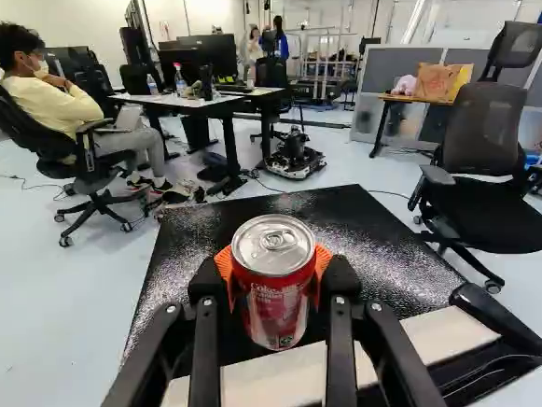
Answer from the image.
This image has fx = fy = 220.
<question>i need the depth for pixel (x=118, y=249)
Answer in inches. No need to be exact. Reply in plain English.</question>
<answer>The camera is separated from pixel (x=118, y=249) by 60 inches.</answer>
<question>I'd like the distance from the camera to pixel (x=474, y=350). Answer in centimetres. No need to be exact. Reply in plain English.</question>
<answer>In this image, the depth of pixel (x=474, y=350) is roughly 24 centimetres.</answer>
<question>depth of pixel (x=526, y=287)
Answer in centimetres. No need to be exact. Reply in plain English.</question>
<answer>The distance between the lens and pixel (x=526, y=287) is 121 centimetres.</answer>
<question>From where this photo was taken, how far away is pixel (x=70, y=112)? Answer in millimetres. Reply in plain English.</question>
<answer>The distance between the lens and pixel (x=70, y=112) is 1204 millimetres.</answer>
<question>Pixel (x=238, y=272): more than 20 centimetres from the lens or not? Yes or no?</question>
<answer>No.</answer>
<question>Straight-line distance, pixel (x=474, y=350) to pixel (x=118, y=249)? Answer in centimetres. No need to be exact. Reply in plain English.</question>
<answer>The distance from pixel (x=474, y=350) to pixel (x=118, y=249) is 181 centimetres.</answer>
